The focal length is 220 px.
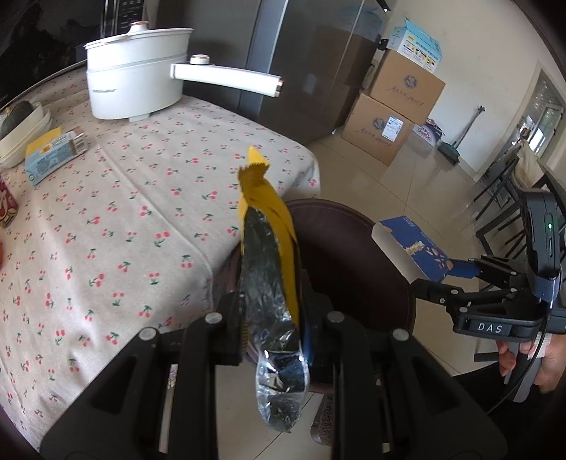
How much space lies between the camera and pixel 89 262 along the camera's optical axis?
0.149m

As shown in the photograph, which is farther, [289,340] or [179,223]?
[179,223]

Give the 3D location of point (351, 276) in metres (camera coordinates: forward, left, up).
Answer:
(0.373, -0.143, -0.098)

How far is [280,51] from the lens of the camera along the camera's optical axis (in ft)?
1.241

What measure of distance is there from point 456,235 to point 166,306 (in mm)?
1311

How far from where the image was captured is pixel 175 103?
1.277 ft

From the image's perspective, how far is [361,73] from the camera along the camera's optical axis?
86.0 cm

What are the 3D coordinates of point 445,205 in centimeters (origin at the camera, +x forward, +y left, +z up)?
(103.6, -106.9, 10.3)

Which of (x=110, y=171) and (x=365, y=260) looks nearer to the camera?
(x=110, y=171)

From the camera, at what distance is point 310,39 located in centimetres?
40.9

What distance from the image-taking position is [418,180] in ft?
3.614

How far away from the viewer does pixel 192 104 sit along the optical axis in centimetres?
39.9

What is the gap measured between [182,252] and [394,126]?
1.139m

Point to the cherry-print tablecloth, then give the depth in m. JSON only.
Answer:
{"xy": [117, 198], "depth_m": 0.204}

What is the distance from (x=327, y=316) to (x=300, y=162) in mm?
274

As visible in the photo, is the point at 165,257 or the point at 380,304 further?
the point at 380,304

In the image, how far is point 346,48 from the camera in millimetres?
568

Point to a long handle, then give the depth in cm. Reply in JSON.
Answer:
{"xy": [233, 78], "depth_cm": 30.4}

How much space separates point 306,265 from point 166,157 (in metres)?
0.319
